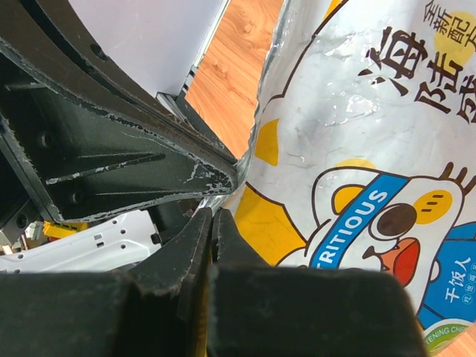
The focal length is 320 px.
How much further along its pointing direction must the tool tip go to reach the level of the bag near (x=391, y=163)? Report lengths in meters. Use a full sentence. Along where the gripper points, the separation between its tips and the bag near (x=391, y=163) is 0.025 meters.
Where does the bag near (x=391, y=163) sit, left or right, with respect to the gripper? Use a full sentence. With respect to the fingers, the bag near (x=391, y=163) is located on the right.
